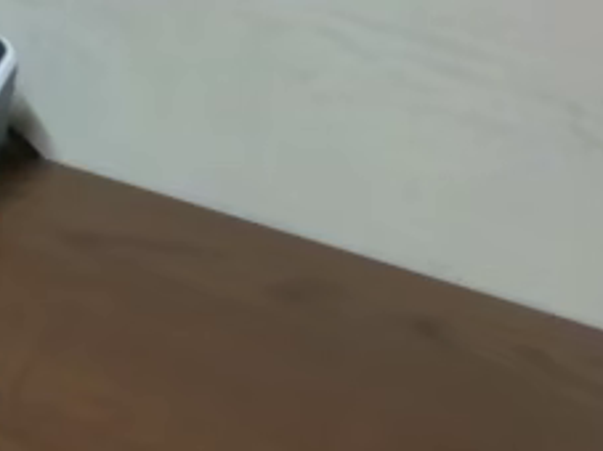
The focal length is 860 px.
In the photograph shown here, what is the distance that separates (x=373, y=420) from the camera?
44.2 cm

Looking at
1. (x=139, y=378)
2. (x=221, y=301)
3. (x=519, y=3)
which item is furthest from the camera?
(x=519, y=3)

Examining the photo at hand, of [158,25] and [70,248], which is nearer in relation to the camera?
[70,248]

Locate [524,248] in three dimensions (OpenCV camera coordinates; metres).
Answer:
(0.152, 0.017, 0.620)

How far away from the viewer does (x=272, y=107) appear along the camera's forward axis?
23.37 inches

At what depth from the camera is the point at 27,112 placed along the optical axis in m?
0.607

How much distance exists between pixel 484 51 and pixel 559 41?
4.4 centimetres

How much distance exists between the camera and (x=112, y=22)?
0.579m

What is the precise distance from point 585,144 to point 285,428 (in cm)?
29.9

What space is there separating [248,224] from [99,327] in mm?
197

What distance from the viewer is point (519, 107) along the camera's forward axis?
58.4 cm

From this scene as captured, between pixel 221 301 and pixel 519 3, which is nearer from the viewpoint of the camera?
pixel 221 301

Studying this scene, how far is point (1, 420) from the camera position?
354 millimetres

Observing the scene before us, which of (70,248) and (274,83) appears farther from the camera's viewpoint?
(274,83)

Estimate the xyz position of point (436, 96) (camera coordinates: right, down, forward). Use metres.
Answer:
(0.086, -0.082, 0.585)

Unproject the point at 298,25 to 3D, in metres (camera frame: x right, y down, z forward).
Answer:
(-0.004, -0.127, 0.573)

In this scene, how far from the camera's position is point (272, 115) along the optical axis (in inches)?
23.47

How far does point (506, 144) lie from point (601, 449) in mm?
209

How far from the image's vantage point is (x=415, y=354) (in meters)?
0.522

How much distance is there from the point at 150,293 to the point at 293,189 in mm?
160

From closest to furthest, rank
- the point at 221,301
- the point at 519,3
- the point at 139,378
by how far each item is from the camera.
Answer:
the point at 139,378 < the point at 221,301 < the point at 519,3

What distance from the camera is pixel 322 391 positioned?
45.4 centimetres

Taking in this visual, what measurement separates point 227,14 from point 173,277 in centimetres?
17.9
